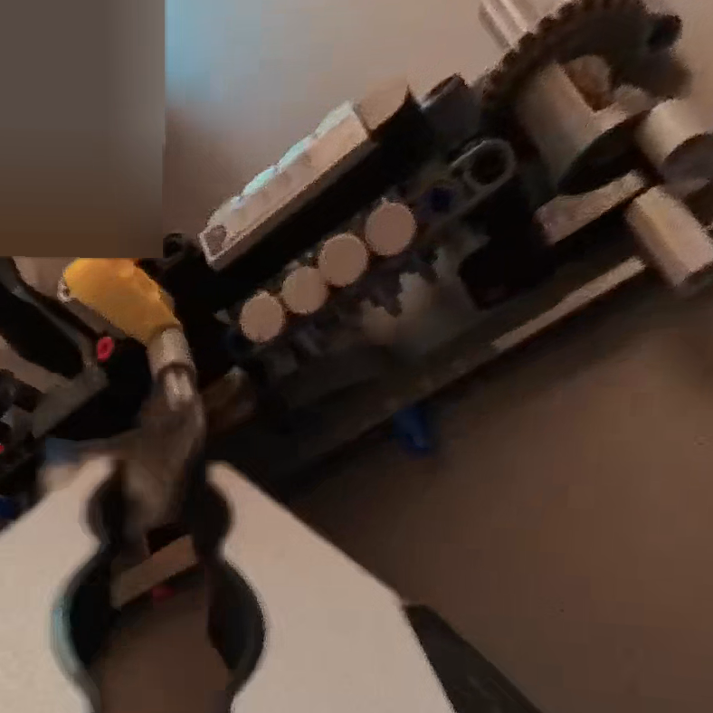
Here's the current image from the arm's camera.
<question>Quick one: pixel (255, 45) or pixel (511, 482), which is farther out from the camera?</question>
<answer>pixel (255, 45)</answer>
<question>At what distance from the camera does pixel (4, 474) appear in cm?</question>
<answer>16.3 cm</answer>
<question>Estimate how far from the lens pixel (182, 346) is. Answer in cm.</question>
<answer>12.5 cm</answer>
<question>Distance of pixel (468, 225) from the lens in cm?</question>
<answer>13.9 cm</answer>
<question>Depth reading at pixel (459, 452) in cm?</question>
<answer>14.7 cm</answer>
<question>how far away is pixel (511, 482) from pixel (468, 225)
Answer in cm.</question>
<answer>4.5 cm</answer>
